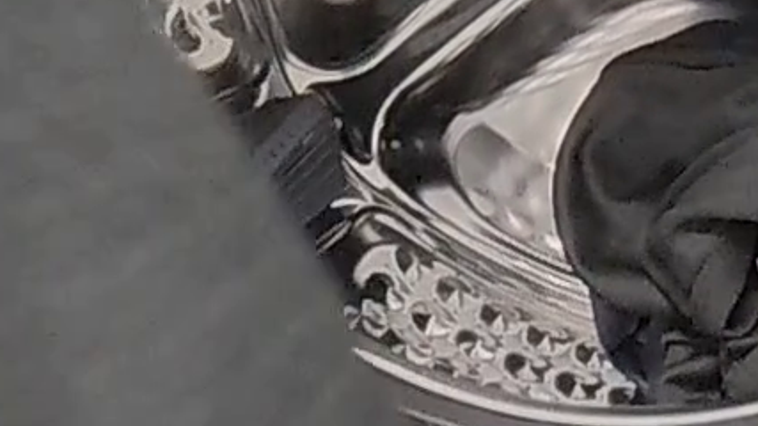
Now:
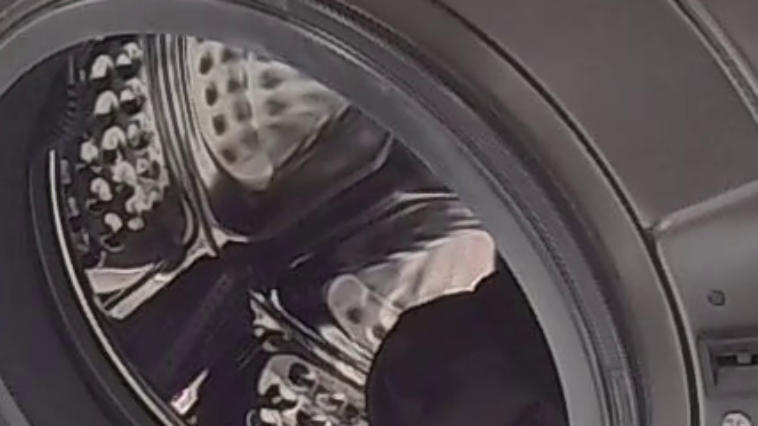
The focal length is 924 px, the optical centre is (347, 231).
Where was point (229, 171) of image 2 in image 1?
out of view
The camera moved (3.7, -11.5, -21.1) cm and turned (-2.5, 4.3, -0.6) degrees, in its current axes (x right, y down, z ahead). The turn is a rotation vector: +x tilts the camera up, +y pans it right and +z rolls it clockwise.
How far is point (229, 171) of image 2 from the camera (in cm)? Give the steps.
Same point in image 1: out of view, so can't triangulate
Estimated depth ≈ 69.4 cm
